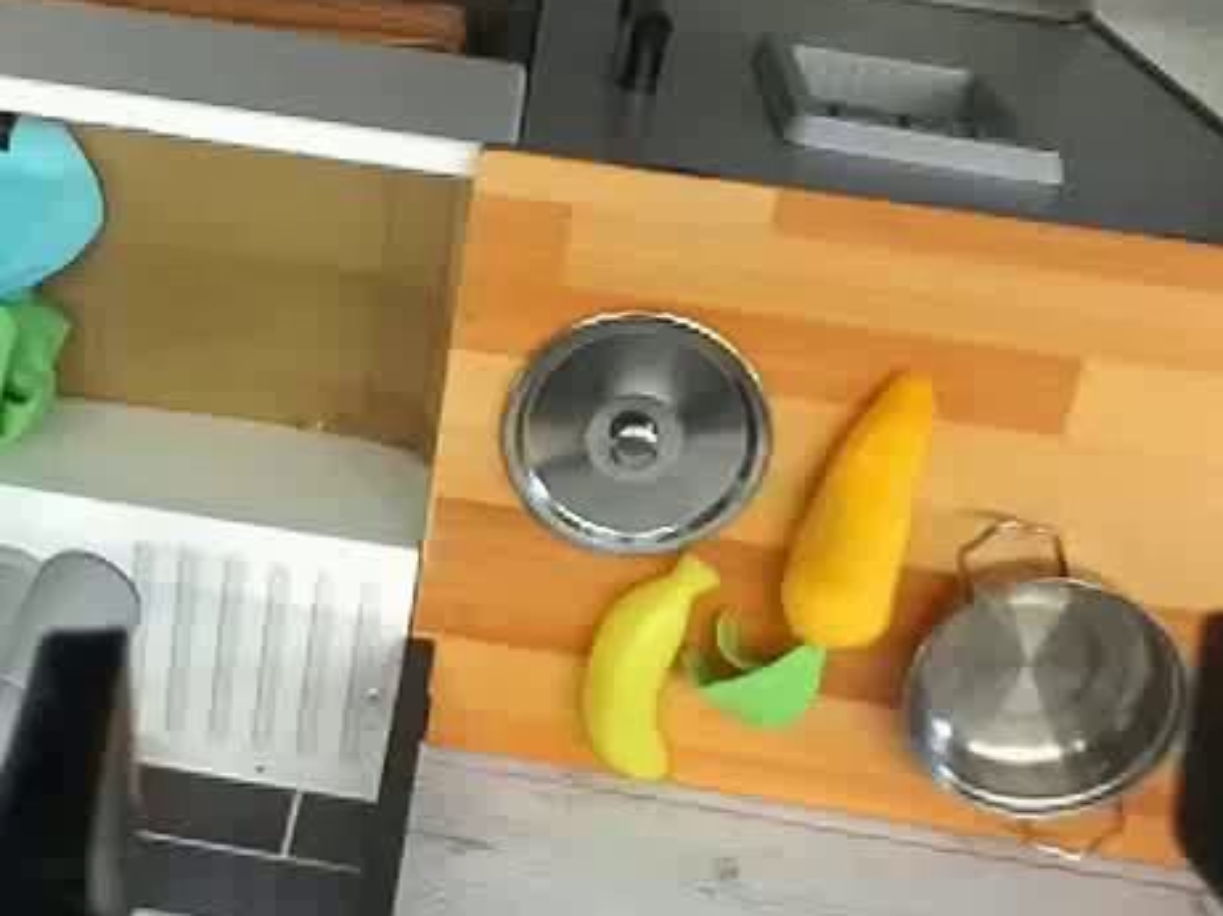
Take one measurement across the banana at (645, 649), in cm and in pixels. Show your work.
Real span: about 8.6 cm
Edges: (613, 771), (667, 567)
Span in pixels = sqrt((667 - 613)^2 + (771 - 567)^2) = 211 px
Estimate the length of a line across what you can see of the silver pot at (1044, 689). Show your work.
Real span: about 8.8 cm
Edges: (1044, 578), (1044, 816)
Span in pixels = 816 - 578 = 238 px
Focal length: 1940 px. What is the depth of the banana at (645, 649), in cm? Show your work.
Distance from the camera = focal length * real span / span in pixels = 1940 * 8.6 / 211 = 79.1 cm
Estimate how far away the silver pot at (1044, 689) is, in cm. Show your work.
Distance from the camera = focal length * real span / span in pixels = 1940 * 8.8 / 238 = 71.7 cm
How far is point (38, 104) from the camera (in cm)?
74.1
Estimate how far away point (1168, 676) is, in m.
0.699
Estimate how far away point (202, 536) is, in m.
0.779
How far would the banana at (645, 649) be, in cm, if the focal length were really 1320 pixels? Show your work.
Distance from the camera = focal length * real span / span in pixels = 1320 * 8.6 / 211 = 53.8 cm
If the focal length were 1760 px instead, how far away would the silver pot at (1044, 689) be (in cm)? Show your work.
Distance from the camera = focal length * real span / span in pixels = 1760 * 8.8 / 238 = 65.1 cm
